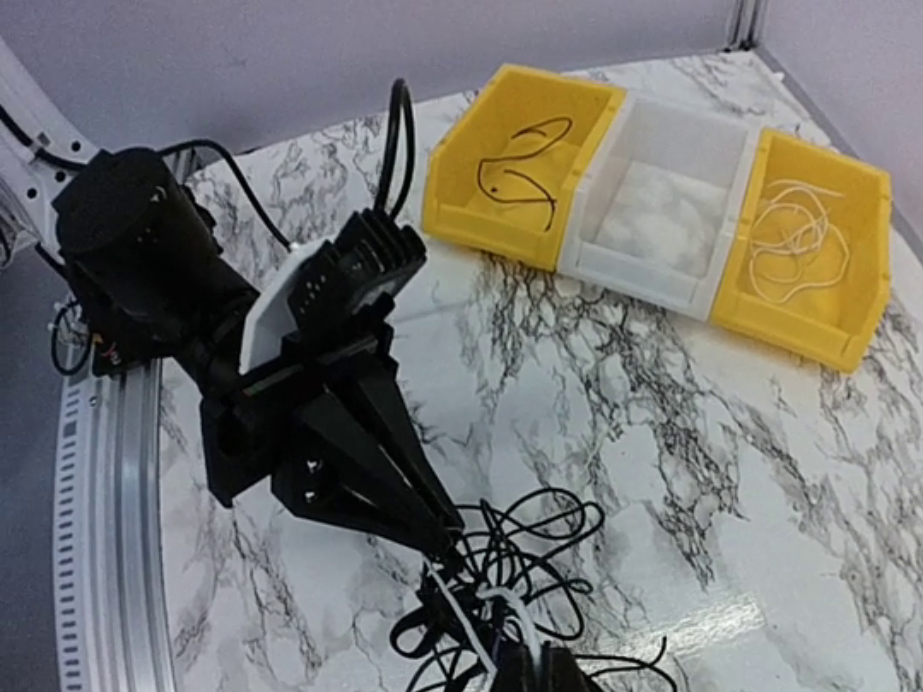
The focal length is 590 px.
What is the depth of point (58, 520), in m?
0.39
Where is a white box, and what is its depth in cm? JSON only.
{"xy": [658, 197], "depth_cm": 51.0}
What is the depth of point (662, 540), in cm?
37.5
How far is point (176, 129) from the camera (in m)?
0.58
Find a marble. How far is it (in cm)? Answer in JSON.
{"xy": [838, 542], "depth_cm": 36.6}
